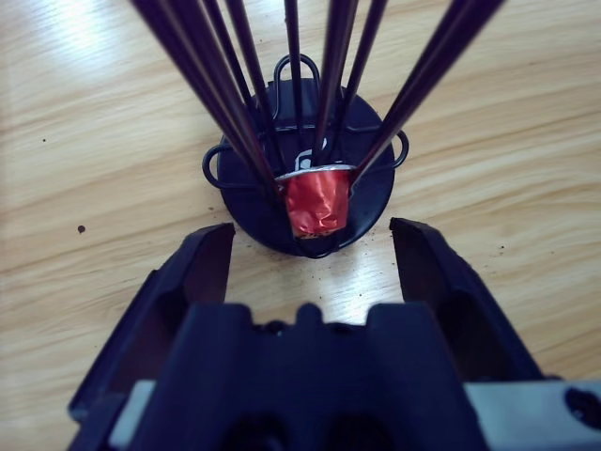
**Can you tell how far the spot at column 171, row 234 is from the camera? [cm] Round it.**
18 cm

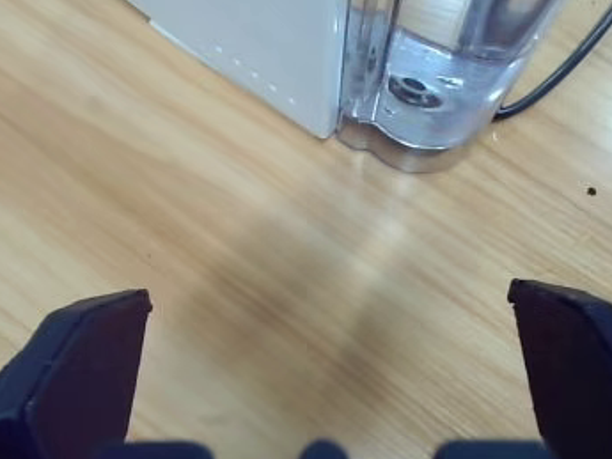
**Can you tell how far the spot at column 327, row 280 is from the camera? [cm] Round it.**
27 cm

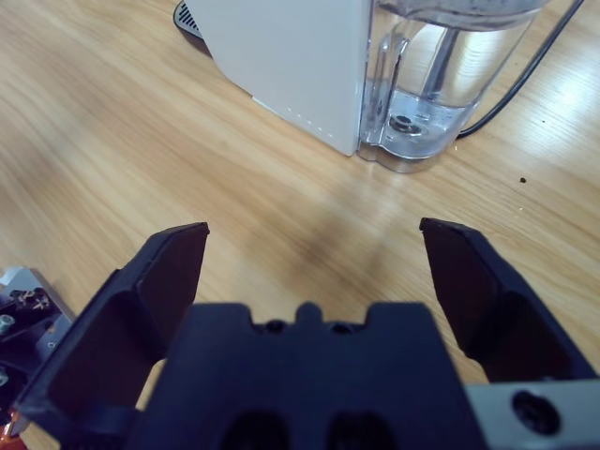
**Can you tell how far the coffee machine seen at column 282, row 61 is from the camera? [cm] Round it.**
20 cm

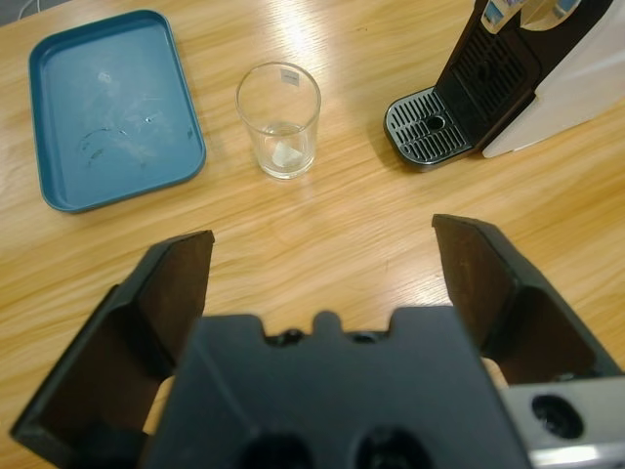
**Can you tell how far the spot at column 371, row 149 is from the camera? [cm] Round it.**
33 cm

